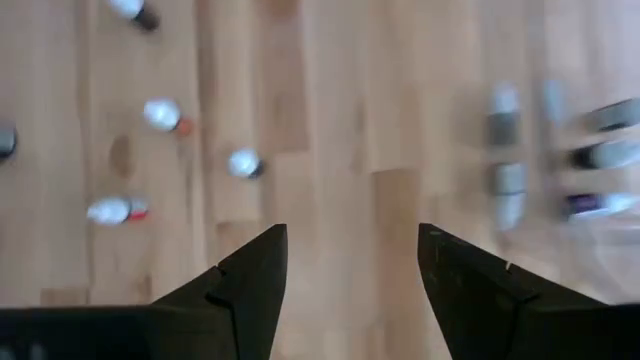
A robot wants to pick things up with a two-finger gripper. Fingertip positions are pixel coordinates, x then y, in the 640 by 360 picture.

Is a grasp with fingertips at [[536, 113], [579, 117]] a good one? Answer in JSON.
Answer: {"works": false, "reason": "misses"}

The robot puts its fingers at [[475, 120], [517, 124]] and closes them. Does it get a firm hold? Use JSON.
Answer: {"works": true}

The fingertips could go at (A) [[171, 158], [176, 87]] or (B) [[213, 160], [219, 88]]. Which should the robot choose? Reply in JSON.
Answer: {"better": "A", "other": "misses"}

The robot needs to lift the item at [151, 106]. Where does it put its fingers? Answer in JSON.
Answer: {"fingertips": [[165, 144], [189, 100]]}

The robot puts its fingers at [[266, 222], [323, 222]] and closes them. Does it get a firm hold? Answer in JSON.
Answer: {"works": false, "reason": "misses"}

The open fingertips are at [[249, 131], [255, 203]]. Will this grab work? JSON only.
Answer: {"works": true}

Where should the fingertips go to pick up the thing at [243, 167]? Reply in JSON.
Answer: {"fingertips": [[241, 190], [262, 143]]}

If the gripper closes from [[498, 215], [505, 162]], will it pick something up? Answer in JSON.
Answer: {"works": false, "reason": "finger_hits_object"}

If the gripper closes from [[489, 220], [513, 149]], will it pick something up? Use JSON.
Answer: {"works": false, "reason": "slips"}

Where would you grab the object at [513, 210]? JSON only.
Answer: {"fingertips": [[481, 203], [525, 190]]}

